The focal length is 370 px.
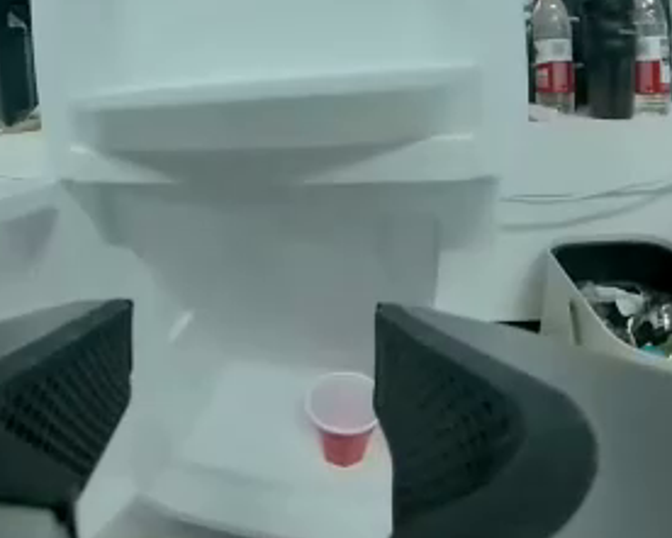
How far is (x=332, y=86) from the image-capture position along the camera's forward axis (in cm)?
13.5

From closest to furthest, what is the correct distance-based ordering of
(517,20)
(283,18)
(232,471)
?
(517,20)
(283,18)
(232,471)

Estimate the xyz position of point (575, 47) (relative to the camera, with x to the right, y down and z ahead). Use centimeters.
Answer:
(43.0, -33.1, 51.6)

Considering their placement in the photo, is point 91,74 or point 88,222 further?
point 88,222

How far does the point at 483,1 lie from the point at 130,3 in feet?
0.69

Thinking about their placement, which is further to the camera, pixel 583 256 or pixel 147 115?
pixel 583 256

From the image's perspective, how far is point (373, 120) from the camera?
154 mm

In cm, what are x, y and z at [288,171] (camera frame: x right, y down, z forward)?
(-2.3, -4.8, 18.0)

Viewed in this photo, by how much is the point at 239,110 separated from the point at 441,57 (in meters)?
0.11

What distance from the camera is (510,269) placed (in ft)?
1.75

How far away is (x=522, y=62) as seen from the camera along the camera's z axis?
0.505 feet

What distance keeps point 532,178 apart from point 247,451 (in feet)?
1.55

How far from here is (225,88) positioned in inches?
5.28

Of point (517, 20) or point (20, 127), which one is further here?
point (20, 127)

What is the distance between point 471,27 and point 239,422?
440 millimetres

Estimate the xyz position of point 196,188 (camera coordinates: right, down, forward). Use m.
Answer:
(-0.076, -0.041, 0.190)

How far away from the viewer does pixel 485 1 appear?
141 millimetres

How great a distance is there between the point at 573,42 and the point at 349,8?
0.58m

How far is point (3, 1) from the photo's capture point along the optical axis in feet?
2.13

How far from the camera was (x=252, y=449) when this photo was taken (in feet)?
1.36

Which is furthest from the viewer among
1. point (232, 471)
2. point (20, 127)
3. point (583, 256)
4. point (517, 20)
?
point (20, 127)

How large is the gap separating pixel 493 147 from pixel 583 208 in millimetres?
408

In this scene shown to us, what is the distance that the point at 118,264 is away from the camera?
266mm
